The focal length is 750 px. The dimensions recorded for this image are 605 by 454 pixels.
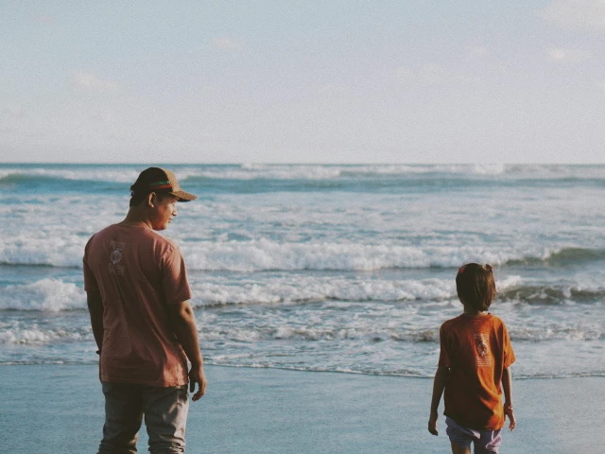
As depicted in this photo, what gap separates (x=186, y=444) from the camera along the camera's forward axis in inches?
187

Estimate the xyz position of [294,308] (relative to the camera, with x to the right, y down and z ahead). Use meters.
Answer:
(-0.11, 1.10, 10.08)

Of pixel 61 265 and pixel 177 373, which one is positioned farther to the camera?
pixel 61 265

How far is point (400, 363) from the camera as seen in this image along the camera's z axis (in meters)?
7.00

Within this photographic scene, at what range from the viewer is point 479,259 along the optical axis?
1470 cm

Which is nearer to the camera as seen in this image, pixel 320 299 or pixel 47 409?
pixel 47 409

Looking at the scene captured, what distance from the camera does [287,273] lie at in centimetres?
1320

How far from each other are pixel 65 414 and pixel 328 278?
7.30 m

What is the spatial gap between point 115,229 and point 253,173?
133 feet

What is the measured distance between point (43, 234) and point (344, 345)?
35.4 feet

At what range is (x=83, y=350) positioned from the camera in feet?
25.0

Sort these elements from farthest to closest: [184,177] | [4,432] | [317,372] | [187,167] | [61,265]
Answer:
[187,167]
[184,177]
[61,265]
[317,372]
[4,432]

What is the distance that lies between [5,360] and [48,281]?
3739 millimetres

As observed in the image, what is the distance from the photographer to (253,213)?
72.9 ft

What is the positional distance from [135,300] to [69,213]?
19.6m

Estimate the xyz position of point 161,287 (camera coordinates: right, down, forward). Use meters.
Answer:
(-0.58, 0.25, 3.08)

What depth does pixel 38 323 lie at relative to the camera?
9067 millimetres

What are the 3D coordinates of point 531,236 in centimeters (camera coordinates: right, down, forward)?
(525, 23, 1706)

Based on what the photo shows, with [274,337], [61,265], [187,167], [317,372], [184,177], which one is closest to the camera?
[317,372]

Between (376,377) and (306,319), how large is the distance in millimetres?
2950

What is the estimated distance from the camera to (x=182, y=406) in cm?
319

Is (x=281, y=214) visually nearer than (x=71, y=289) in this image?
No

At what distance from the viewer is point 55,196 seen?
2841 centimetres
